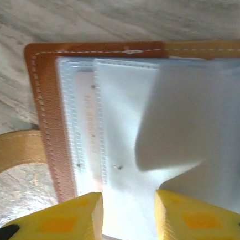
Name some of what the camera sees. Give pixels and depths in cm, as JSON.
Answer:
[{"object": "whitish-pink credit card", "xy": [85, 125], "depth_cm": 9.5}]

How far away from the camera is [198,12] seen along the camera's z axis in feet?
0.232

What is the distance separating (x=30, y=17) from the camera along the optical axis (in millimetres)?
89

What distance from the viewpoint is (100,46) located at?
3.24 inches

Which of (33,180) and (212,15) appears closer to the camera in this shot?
(212,15)

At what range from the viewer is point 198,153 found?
0.084 m

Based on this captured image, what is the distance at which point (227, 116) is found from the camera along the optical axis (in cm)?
7.7

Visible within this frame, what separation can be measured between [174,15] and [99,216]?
0.259 ft

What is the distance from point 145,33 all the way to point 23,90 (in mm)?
64

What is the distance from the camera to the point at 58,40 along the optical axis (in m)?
0.089

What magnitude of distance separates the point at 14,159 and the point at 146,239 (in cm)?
8.5

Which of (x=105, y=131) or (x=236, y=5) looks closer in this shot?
(x=236, y=5)

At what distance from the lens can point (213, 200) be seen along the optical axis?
92 mm

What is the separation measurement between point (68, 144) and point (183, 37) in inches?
2.71

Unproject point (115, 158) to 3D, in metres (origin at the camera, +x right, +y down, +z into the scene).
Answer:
(-0.002, 0.017, 0.096)

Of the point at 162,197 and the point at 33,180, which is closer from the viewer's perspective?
the point at 162,197

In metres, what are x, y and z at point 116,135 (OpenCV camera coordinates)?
(-0.001, 0.006, 0.090)

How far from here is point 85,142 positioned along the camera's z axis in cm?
9.9
